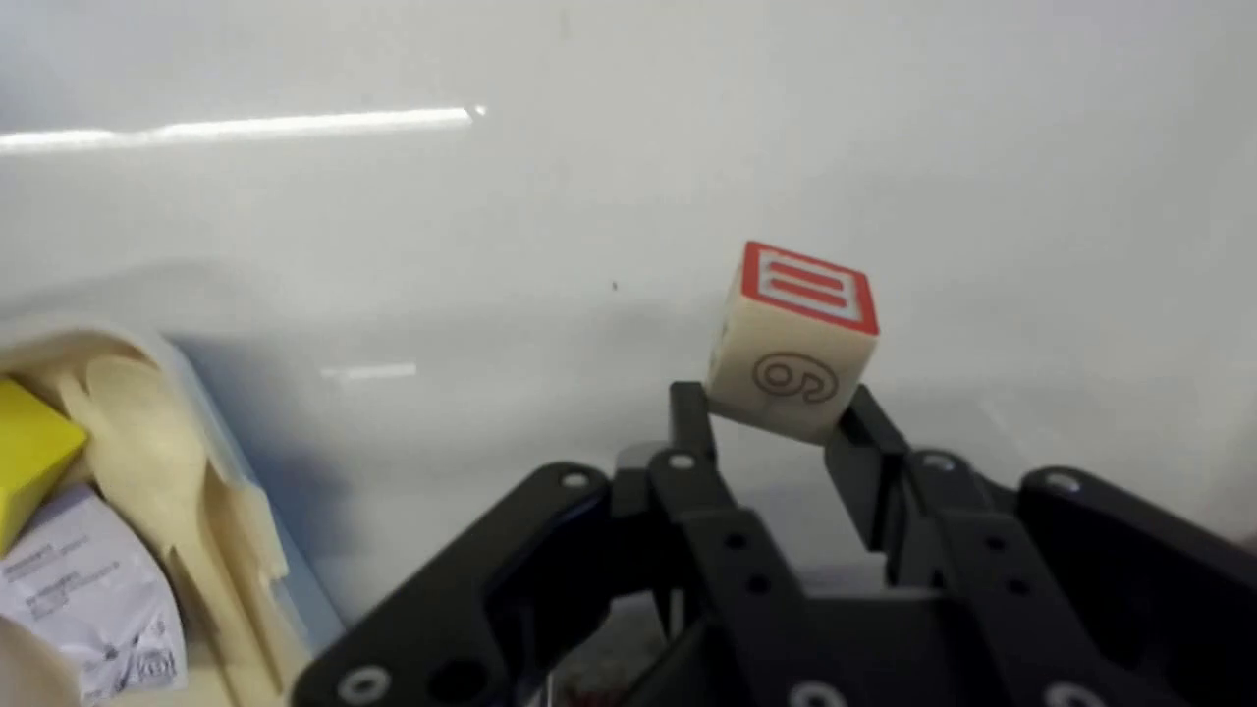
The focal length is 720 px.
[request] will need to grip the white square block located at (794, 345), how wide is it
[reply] About 1.2 inches across.
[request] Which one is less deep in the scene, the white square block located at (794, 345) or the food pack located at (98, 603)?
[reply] It looks like the white square block is nearer.
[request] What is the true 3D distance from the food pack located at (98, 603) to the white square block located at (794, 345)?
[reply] Approximately 9.9 inches.
